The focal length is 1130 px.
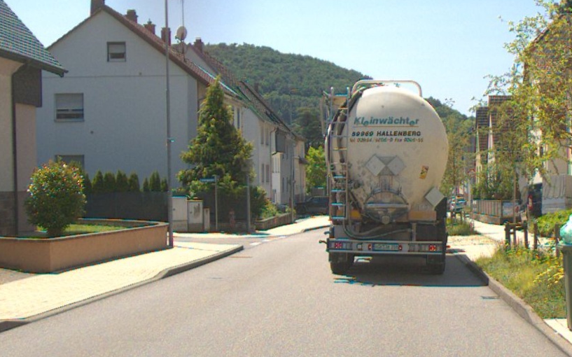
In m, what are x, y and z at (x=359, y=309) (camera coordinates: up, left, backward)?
(-1.83, -1.08, -16.41)

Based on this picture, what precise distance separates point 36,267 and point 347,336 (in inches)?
440

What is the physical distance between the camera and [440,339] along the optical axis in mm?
12778

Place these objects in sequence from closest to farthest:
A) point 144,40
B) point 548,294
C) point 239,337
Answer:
point 239,337
point 548,294
point 144,40

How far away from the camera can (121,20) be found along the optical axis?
57536mm

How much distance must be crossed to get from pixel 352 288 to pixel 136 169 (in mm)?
38363

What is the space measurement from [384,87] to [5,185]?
12831 millimetres

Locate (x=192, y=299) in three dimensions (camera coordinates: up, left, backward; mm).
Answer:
(-1864, 1493, -18336)

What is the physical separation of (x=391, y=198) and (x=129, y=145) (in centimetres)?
3720

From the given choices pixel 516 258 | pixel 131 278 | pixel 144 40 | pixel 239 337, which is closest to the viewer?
pixel 239 337

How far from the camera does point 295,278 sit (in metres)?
23.0

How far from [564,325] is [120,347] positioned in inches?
215

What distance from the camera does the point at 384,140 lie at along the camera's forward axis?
72.3ft

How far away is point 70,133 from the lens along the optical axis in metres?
58.0

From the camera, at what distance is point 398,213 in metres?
22.4

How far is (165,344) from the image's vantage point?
12354mm

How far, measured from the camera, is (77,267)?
24450mm

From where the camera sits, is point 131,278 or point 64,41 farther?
point 64,41

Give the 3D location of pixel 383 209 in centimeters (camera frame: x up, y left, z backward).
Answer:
(-59, -190, -2202)

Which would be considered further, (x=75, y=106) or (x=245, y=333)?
(x=75, y=106)

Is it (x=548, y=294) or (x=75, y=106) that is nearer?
(x=548, y=294)

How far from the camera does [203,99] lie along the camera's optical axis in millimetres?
57401

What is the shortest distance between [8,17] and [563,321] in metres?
23.9
